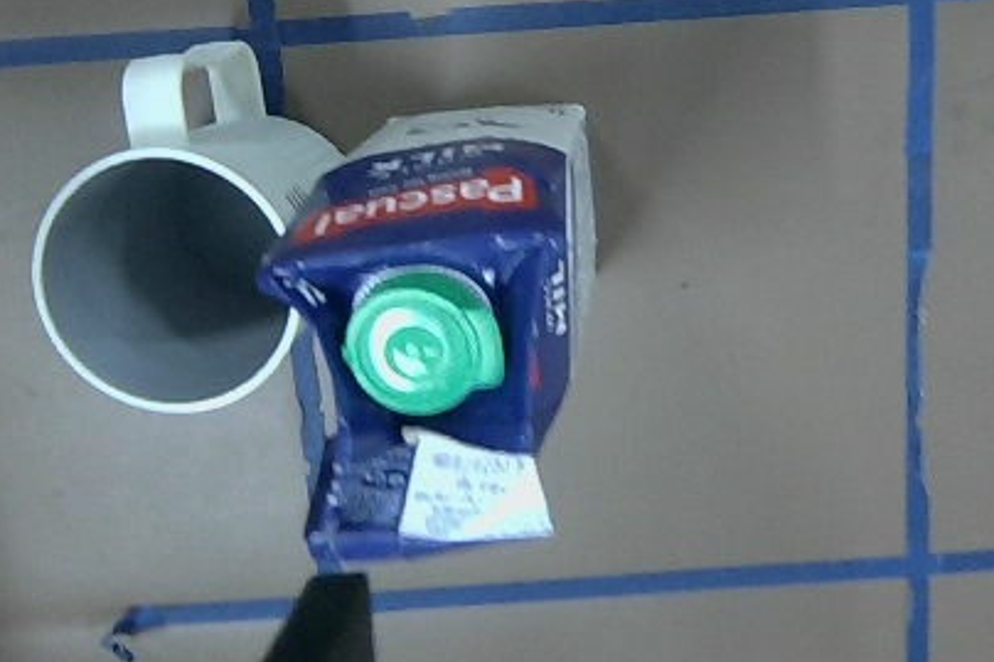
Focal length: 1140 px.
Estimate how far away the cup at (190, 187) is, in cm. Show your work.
Real span: about 12.5 cm
Edges: (135, 404), (228, 42)
Span in the image = sqrt((228 - 135)^2 + (404 - 42)^2) = 374 px
Distance from the camera = focal length * real span / span in the image = 1140 * 12.5 / 374 = 38.1 cm
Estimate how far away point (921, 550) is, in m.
0.47
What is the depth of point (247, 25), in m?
0.43
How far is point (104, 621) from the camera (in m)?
0.48
